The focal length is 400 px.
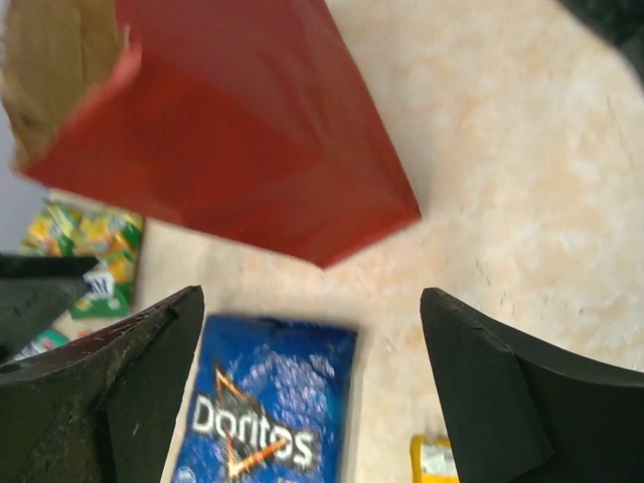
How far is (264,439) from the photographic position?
1.112 feet

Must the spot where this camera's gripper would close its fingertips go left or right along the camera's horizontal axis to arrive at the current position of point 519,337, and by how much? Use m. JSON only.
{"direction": "right", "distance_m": 0.053}

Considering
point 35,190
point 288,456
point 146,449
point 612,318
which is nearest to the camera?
point 146,449

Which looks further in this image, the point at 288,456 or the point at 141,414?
the point at 288,456

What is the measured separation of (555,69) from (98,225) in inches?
22.32

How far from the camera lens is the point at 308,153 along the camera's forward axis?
0.712 feet

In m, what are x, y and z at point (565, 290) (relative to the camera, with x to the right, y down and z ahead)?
(0.178, 0.033, 0.287)

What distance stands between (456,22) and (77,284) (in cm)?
41.6

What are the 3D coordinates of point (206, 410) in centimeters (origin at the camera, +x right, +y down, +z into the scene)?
(-11.0, 15.7, 37.3)

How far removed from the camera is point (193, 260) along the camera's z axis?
48.3 cm

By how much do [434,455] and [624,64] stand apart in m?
0.333

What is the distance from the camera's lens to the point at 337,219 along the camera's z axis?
11.91 inches

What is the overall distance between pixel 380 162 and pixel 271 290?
0.612 ft

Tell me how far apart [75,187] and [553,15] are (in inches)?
15.71

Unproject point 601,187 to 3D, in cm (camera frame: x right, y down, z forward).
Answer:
(21.0, -4.3, 29.2)

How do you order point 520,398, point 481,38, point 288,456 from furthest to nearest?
point 481,38 → point 288,456 → point 520,398

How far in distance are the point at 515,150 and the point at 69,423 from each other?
1.154 feet

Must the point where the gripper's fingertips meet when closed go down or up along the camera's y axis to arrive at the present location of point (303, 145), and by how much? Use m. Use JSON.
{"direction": "up", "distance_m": 0.073}

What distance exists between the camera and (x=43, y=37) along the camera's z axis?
0.188 m

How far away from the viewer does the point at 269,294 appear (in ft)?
1.360

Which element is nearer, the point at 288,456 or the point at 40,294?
the point at 40,294

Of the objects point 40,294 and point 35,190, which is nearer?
point 40,294

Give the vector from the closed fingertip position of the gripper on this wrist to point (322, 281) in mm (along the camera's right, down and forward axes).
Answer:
(4, 15, 238)

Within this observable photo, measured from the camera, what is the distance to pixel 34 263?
35.7cm

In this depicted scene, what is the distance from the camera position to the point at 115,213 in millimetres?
537

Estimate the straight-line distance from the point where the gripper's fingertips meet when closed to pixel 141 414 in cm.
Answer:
7.0

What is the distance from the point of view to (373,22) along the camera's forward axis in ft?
1.452
